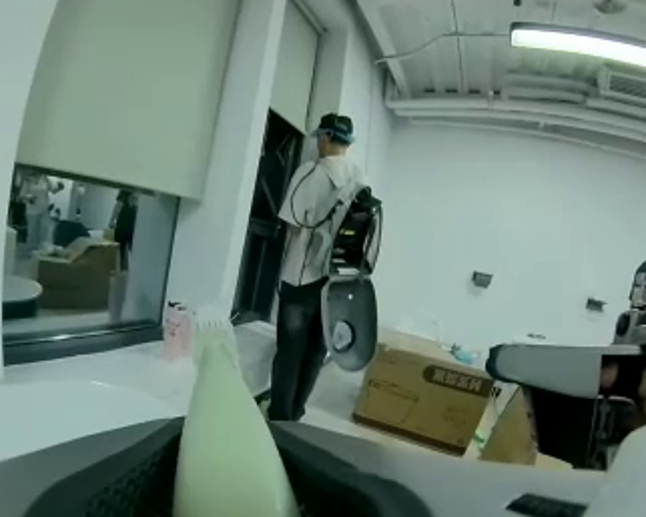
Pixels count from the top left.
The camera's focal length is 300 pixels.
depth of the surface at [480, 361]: 1.92 metres.
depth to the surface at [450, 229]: 3.10 metres.
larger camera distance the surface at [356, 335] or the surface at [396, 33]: The surface at [396, 33].
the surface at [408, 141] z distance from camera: 3.21 metres.
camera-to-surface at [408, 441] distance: 1.75 metres.
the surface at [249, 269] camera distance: 1.99 metres.
